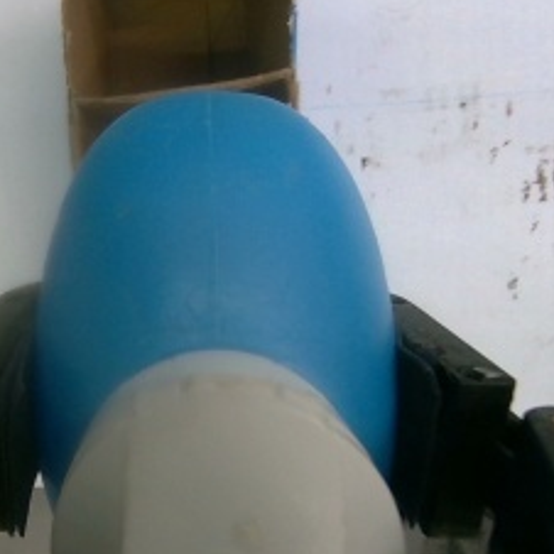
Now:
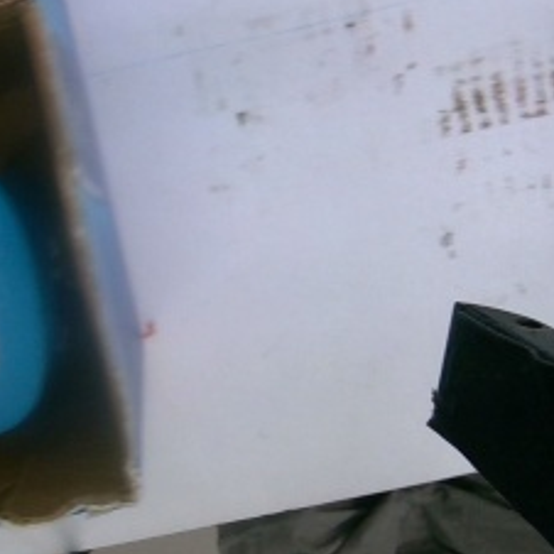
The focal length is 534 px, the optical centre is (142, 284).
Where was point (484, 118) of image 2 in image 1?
out of view
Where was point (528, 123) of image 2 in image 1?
out of view
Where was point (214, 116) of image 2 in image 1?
[345, 157]
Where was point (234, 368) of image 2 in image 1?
hidden
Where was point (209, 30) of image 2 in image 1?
[352, 92]
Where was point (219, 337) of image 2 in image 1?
hidden
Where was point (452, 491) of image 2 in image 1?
hidden
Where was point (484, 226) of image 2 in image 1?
[545, 278]
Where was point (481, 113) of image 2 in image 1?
out of view
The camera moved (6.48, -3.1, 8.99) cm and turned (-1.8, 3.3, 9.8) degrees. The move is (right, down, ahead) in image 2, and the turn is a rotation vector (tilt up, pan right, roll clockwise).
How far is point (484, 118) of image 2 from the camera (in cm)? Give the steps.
Same point in image 1: out of view, so can't triangulate
Depth by eye: about 30.4 cm
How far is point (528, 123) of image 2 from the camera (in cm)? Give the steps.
Same point in image 1: out of view, so can't triangulate
Depth by eye: about 30.4 cm
